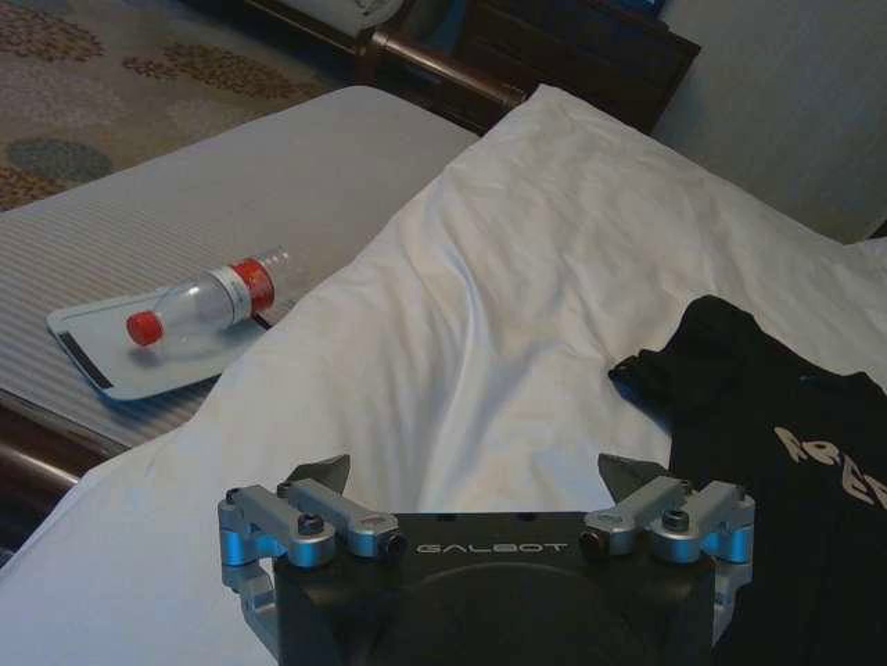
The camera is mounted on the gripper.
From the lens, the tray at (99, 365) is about 50.6 centimeters away.
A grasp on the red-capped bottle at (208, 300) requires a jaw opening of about 5.9 centimeters.
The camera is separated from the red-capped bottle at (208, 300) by 56.7 centimeters.
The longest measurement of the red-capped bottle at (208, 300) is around 19.8 centimeters.
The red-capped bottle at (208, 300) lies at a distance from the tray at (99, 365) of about 11.7 centimeters.
